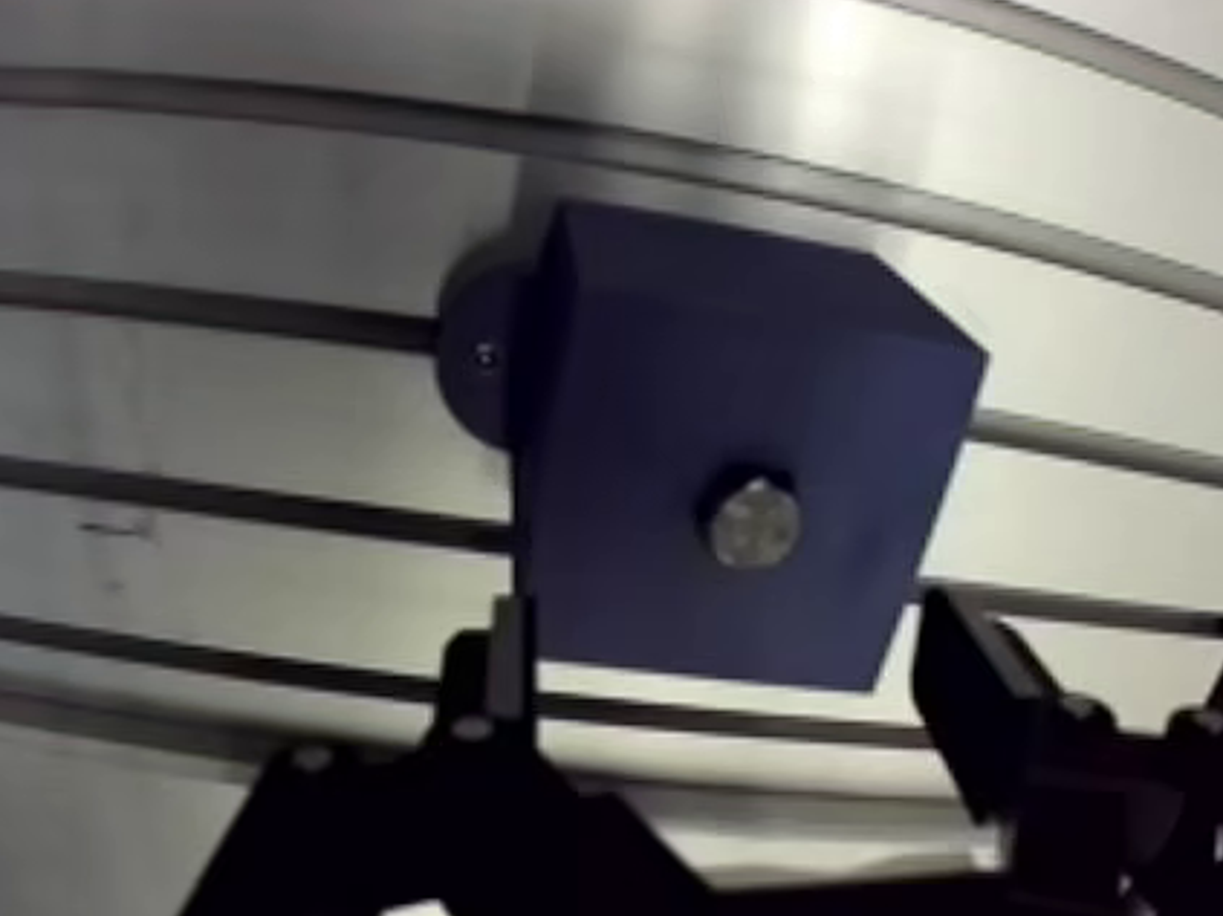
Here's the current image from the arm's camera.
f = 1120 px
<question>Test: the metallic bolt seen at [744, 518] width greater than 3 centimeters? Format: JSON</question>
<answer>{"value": false}</answer>
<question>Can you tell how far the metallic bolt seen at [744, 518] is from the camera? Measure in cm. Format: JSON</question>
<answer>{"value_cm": 19}</answer>
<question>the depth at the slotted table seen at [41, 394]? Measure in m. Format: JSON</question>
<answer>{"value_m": 0.26}</answer>
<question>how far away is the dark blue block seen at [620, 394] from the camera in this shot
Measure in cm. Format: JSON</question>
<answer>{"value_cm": 19}</answer>
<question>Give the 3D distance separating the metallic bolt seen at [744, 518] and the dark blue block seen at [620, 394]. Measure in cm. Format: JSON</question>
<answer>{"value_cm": 3}</answer>
